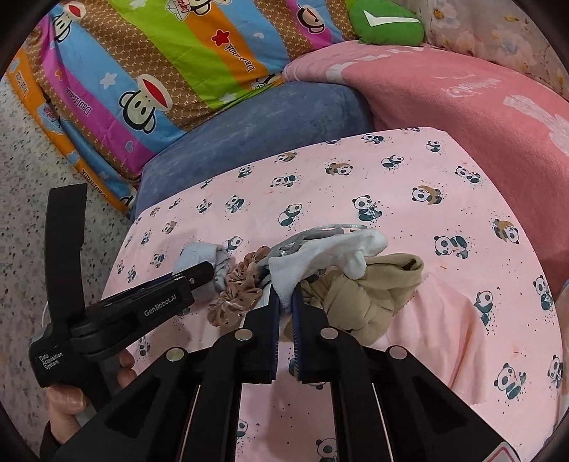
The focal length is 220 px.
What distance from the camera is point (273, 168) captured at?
0.32 meters

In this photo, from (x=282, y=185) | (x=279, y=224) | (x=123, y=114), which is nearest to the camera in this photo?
(x=279, y=224)

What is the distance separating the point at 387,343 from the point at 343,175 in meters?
0.20

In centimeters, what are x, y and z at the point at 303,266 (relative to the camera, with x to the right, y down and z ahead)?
(1.0, 1.5, 12.7)

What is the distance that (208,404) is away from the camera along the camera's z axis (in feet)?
0.15

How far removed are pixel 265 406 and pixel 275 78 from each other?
0.99 metres

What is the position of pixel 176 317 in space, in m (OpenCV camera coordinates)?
(-0.123, 0.088, 0.218)

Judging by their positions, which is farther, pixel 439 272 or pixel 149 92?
pixel 149 92

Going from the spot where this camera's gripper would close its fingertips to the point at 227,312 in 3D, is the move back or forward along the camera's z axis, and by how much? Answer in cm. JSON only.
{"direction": "forward", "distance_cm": 2.4}

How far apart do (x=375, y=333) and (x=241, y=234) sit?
0.599 ft

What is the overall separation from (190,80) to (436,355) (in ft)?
2.95

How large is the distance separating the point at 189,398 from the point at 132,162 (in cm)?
87.6

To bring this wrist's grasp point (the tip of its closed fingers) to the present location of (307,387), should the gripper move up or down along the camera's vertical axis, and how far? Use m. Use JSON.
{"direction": "down", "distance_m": 0.074}

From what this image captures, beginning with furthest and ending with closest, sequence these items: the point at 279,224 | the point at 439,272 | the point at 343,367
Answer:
the point at 279,224
the point at 439,272
the point at 343,367

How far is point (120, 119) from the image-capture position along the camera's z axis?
51.3 centimetres

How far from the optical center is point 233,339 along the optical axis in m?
0.07

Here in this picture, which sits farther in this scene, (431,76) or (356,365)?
(431,76)

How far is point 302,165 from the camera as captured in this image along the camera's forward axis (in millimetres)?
298

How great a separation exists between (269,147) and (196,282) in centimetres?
41.1

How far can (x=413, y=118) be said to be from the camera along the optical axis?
35.6cm

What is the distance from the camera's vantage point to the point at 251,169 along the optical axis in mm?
344

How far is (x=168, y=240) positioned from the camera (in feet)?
1.05

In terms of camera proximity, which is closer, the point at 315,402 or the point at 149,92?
the point at 315,402

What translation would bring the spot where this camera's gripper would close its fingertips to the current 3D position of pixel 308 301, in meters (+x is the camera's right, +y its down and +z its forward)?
(0.014, 0.005, 0.012)

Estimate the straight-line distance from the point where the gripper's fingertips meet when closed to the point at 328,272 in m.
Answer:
0.03

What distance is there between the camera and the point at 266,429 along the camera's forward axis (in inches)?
4.88

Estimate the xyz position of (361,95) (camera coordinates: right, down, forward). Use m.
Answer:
(0.209, -0.400, 0.491)
